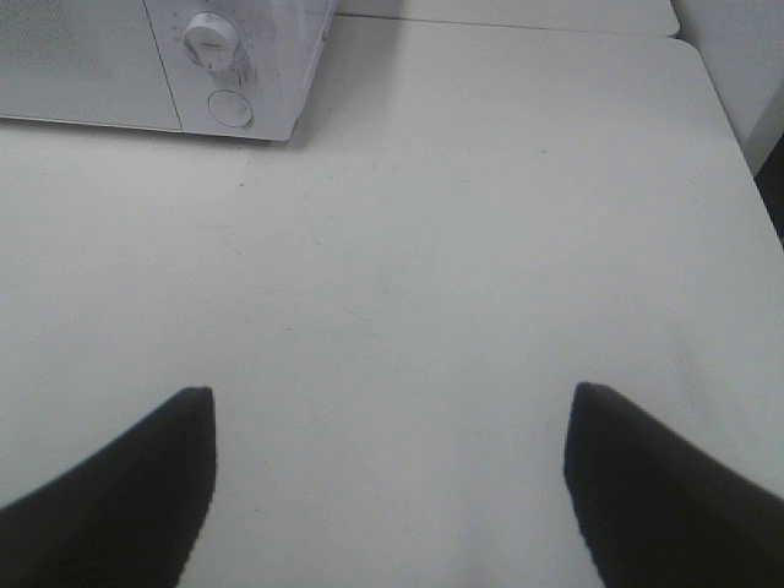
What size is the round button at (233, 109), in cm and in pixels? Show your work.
Real size: about 3.4 cm
Endpoints: (210, 109), (250, 109)
Size in the image = 250 - 210 = 40 px
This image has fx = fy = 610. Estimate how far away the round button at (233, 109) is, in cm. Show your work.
Distance = focal length * real size / size in the image = 610 * 3.4 / 40 = 51.9 cm
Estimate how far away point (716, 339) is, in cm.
42.7
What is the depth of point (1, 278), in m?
0.443
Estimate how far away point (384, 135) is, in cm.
56.0
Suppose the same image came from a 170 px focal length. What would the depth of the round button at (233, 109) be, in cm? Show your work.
Distance = focal length * real size / size in the image = 170 * 3.4 / 40 = 14.4 cm
